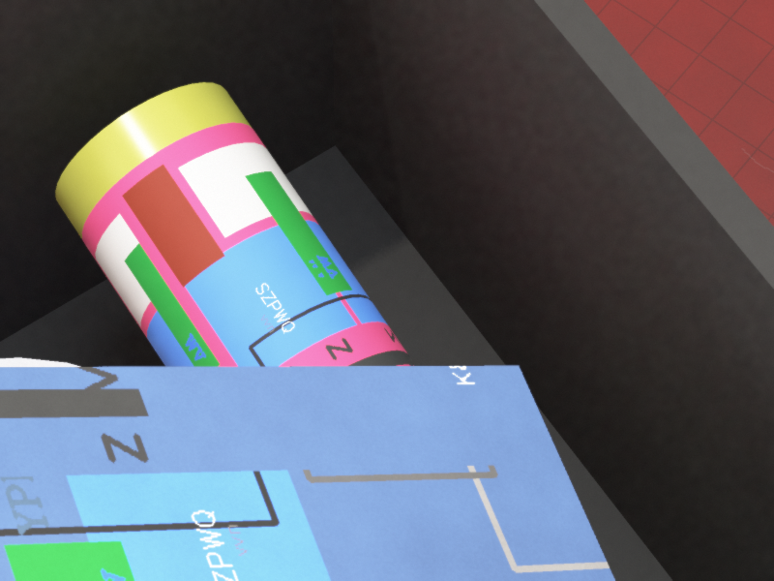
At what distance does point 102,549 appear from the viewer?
27.55 inches

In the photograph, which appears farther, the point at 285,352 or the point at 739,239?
the point at 285,352

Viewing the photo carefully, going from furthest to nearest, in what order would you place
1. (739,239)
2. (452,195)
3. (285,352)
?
(452,195) > (285,352) > (739,239)

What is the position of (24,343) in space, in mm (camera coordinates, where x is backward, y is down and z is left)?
(-1026, 17, 118)

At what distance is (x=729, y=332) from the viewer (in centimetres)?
83.3

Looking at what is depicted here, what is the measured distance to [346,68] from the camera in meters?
1.004

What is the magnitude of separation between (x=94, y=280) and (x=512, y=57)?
0.717ft

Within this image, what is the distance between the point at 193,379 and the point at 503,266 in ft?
0.790

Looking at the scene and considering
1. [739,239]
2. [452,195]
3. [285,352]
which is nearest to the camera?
[739,239]

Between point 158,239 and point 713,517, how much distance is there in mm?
184

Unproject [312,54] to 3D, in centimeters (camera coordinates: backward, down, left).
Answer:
(-100.1, -7.5, 2.4)

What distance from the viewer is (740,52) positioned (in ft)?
3.550

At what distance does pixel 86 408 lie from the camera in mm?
725

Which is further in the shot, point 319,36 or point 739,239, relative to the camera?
point 319,36

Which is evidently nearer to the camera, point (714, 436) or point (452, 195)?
point (714, 436)

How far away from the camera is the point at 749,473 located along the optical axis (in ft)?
2.878

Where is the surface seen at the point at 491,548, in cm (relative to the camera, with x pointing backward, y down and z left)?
(-75.6, 6.2, -2.5)

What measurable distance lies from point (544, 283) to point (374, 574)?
0.751 ft

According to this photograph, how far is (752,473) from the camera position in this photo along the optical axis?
0.875 meters

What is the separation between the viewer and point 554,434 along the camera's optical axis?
39.82 inches

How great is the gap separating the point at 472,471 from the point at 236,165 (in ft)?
0.517

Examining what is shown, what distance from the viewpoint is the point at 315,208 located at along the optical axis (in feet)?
3.443

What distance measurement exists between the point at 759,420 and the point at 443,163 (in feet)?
0.537
